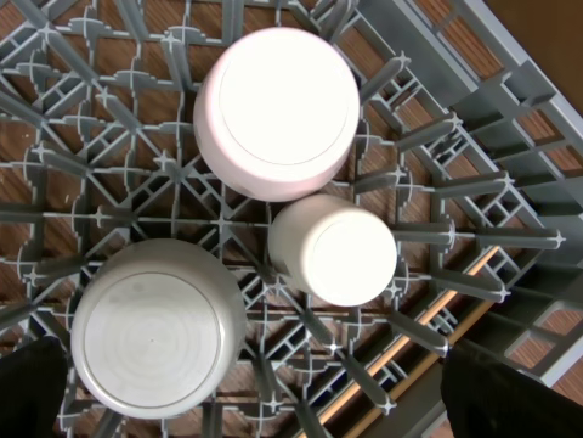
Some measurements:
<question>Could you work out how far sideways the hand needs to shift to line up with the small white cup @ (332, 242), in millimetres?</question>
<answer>43 mm right</answer>
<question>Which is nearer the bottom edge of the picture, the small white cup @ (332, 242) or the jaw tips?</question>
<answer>The jaw tips</answer>
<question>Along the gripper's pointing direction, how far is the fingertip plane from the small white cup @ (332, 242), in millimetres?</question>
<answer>About 124 mm</answer>
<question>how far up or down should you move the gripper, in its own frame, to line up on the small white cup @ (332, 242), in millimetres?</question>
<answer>38 mm down</answer>
